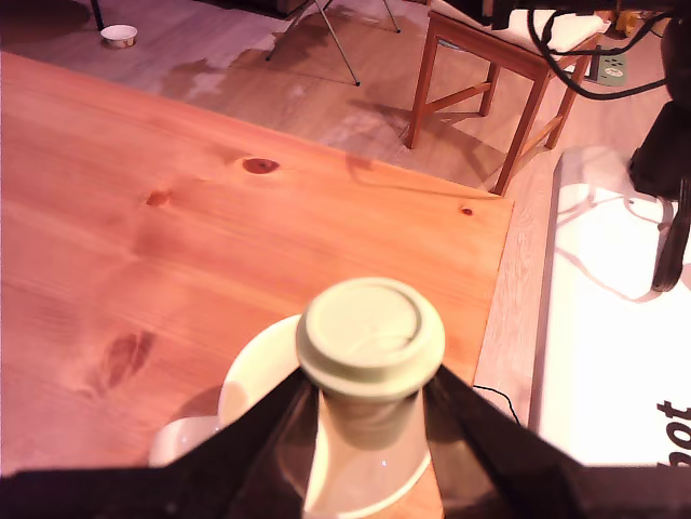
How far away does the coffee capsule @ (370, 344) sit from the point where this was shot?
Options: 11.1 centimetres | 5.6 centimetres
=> 11.1 centimetres
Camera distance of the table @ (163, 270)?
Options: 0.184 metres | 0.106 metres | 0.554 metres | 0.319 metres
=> 0.319 metres
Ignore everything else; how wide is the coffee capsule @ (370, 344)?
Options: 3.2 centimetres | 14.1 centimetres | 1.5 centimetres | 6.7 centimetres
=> 3.2 centimetres
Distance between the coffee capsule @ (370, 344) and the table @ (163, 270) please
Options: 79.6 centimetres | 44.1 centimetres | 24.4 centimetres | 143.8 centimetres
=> 24.4 centimetres
